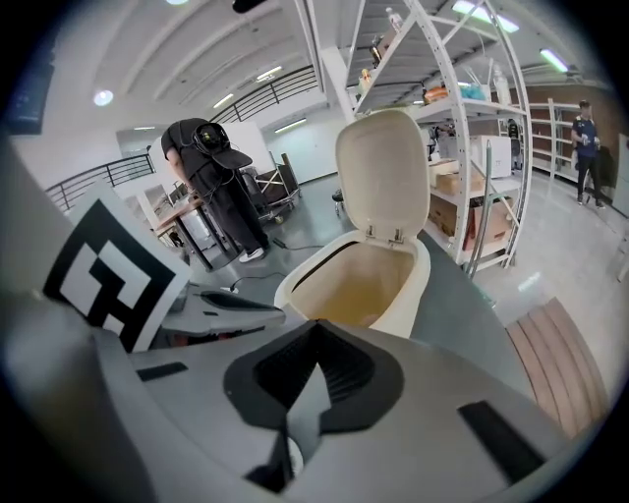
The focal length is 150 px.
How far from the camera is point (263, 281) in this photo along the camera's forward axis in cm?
103.0

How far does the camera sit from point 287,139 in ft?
14.844

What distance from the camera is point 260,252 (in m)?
1.347

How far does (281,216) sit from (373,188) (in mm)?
1944

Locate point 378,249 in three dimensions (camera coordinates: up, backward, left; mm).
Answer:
(-2, -325, -144)

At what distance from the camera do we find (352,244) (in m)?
0.364

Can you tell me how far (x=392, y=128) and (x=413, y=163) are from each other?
0.219 feet

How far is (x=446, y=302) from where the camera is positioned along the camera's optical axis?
47.1 cm

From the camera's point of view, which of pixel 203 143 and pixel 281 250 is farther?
pixel 281 250

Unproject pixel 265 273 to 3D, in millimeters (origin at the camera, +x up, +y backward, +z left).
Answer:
(-195, -1106, 385)

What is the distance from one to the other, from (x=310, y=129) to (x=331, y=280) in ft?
18.850

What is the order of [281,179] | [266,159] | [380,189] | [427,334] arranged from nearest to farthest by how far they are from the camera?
1. [380,189]
2. [427,334]
3. [281,179]
4. [266,159]

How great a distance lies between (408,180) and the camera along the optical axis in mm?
220

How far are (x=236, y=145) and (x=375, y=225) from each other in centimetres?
364.2

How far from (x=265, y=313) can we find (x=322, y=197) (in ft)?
8.406

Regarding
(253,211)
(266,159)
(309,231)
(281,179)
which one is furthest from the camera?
(266,159)

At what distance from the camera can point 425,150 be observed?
17.5 cm

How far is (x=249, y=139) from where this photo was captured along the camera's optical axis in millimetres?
2643

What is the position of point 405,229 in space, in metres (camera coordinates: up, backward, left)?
(0.037, -0.267, -0.176)

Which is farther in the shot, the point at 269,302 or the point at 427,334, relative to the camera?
the point at 269,302

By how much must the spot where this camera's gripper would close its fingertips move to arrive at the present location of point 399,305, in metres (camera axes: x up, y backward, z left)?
(-0.021, -0.067, -0.116)

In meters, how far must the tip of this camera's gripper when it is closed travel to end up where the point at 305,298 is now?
0.230

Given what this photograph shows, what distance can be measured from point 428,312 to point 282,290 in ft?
1.862

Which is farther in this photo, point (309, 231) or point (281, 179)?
point (281, 179)

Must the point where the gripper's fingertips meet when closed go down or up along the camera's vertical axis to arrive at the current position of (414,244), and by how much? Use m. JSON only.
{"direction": "up", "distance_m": 0.061}

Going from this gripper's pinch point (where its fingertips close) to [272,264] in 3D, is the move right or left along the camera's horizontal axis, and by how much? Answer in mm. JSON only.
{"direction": "left", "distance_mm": 346}

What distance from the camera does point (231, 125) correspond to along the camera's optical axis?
7.890 feet
